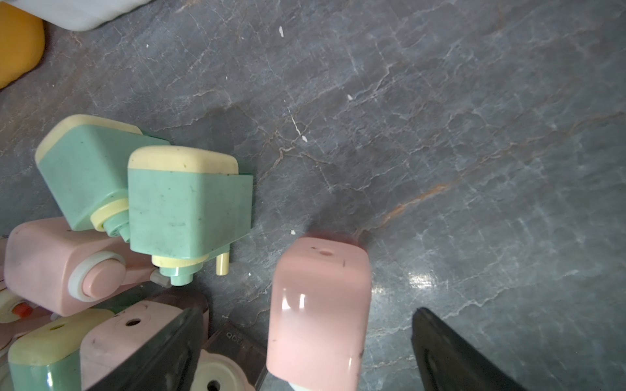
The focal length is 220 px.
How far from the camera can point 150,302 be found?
0.189 metres

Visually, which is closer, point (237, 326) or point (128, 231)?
point (128, 231)

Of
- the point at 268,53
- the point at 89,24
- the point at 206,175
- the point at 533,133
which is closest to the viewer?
the point at 206,175

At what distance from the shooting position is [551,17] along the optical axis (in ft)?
0.488

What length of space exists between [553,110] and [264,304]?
264 mm

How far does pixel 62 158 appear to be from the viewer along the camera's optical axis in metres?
0.146

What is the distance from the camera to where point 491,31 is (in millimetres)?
157

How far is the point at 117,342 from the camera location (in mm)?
146

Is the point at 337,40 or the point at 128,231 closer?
the point at 128,231

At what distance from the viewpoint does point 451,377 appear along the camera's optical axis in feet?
0.236

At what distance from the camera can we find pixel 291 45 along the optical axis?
0.190 metres

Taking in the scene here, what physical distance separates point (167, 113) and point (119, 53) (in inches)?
3.38

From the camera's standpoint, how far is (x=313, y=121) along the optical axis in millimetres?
188

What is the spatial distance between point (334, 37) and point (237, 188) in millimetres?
141

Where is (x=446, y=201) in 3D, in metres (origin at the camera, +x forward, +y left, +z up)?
(0.168, -0.108, -0.005)

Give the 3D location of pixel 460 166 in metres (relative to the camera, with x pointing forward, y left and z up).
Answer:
(0.165, -0.116, 0.020)

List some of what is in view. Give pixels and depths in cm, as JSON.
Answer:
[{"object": "lone pink sharpener", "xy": [319, 304], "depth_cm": 11.1}]

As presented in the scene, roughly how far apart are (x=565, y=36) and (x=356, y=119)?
0.144m
